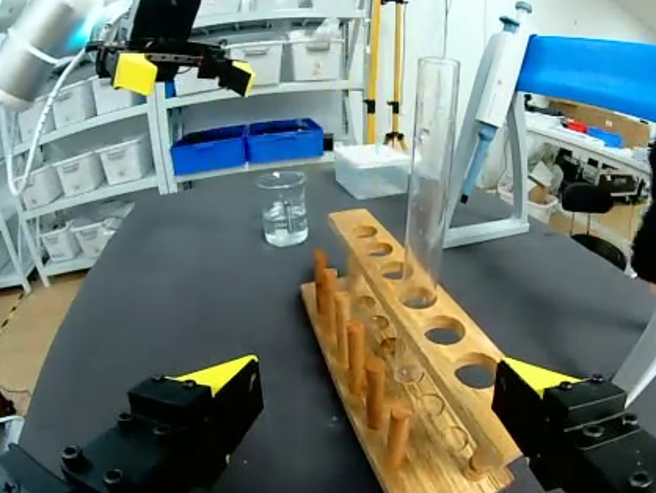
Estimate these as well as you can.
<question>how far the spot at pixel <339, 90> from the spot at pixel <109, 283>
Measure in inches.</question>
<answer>85.4 in</answer>
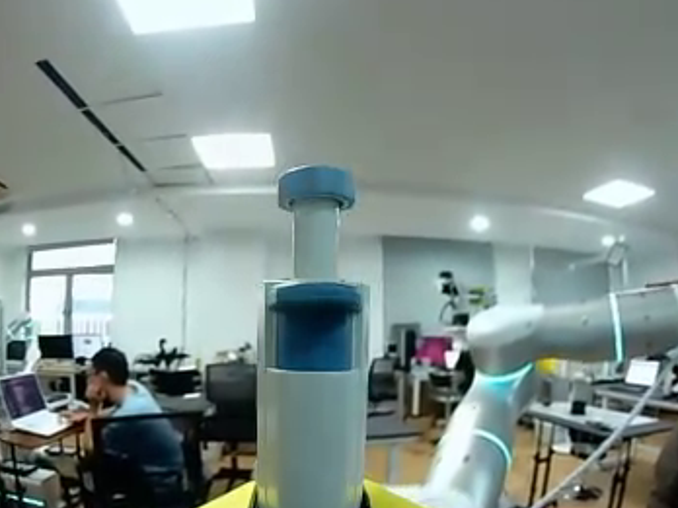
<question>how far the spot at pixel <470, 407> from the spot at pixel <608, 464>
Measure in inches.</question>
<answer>146.0 in</answer>
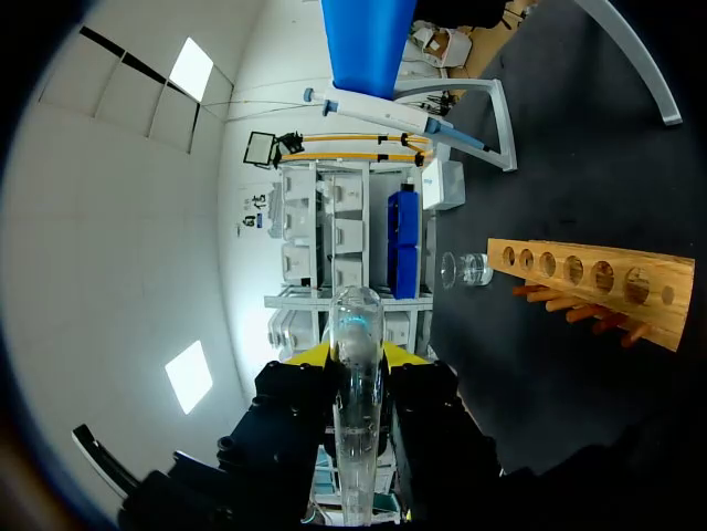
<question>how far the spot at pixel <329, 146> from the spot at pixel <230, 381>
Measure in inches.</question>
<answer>120.6 in</answer>
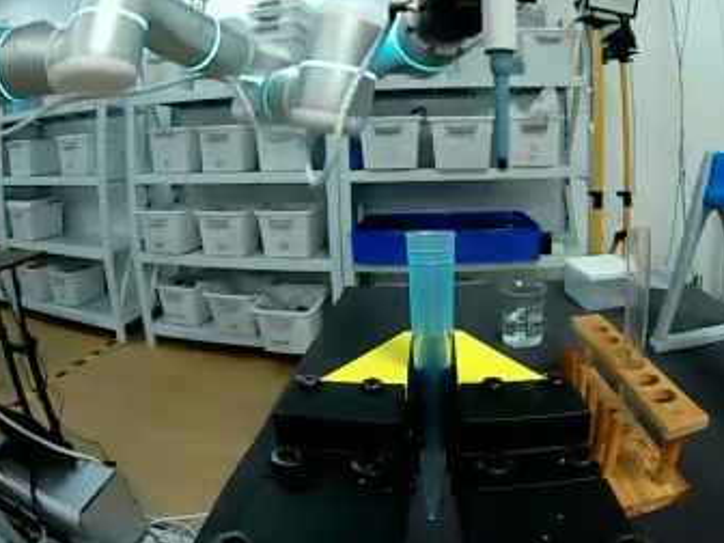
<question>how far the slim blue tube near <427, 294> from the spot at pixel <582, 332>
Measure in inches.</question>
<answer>15.4 in</answer>
